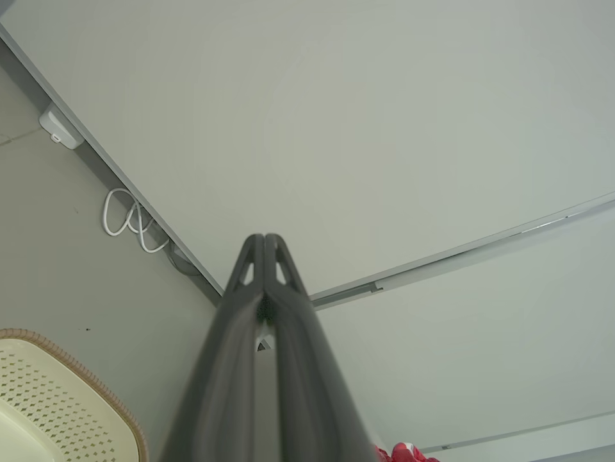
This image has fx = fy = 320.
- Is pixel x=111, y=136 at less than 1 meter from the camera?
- Yes
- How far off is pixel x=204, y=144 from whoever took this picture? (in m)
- Approximately 0.662 meters
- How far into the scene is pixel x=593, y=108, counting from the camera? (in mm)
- Approximately 672 millimeters
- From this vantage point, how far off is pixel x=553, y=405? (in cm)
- Approximately 135.3 centimeters
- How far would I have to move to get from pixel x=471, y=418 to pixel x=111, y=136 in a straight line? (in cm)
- Approximately 169.5 centimeters
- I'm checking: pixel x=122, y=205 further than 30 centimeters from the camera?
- Yes
